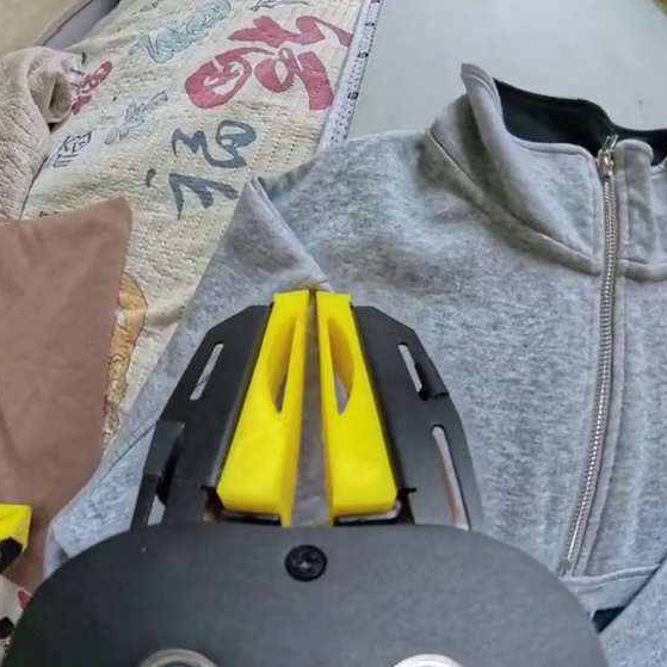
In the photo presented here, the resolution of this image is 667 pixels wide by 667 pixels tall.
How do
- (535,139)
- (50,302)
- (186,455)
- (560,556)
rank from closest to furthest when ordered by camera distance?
(186,455)
(560,556)
(535,139)
(50,302)

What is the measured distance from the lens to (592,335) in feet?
0.540

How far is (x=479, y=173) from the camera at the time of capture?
183 mm

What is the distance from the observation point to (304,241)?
0.667 feet

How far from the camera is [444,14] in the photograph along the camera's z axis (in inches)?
10.19

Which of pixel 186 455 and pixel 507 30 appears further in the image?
pixel 507 30

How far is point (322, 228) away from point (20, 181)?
433mm

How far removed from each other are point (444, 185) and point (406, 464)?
0.184 metres

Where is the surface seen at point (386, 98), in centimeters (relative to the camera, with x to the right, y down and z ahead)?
(4.7, -19.3, 23.7)

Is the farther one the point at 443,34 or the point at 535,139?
the point at 443,34

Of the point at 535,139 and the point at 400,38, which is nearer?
the point at 535,139

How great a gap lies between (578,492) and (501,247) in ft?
0.478

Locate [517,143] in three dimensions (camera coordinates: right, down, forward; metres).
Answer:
(0.127, -0.125, 0.189)

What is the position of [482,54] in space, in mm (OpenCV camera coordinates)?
(148, -257, 235)

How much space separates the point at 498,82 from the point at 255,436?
28.3cm

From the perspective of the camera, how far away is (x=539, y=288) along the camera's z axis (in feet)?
0.576

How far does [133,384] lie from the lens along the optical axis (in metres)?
0.235

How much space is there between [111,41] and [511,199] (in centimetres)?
69.0

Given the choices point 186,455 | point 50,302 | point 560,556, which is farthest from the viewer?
point 50,302

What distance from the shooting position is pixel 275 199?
211 millimetres

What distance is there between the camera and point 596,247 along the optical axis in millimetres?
171

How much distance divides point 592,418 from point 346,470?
0.550ft

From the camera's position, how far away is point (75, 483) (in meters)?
0.201
